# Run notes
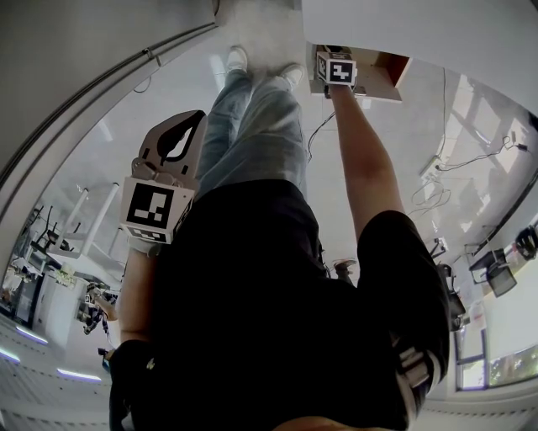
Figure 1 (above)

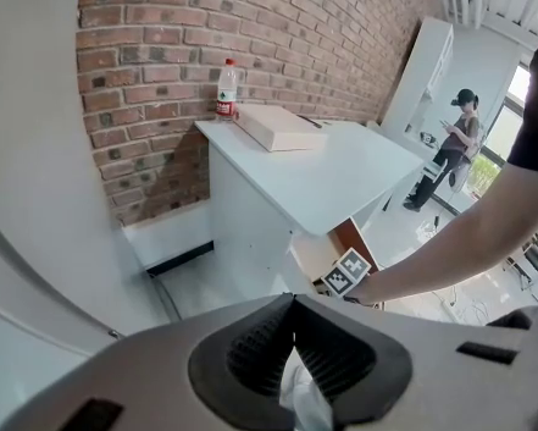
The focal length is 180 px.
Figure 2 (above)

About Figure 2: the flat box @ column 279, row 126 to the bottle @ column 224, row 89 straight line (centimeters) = 24
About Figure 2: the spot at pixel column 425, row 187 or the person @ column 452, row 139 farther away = spot at pixel column 425, row 187
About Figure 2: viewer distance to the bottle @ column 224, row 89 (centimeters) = 56
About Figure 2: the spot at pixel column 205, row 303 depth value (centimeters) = 90
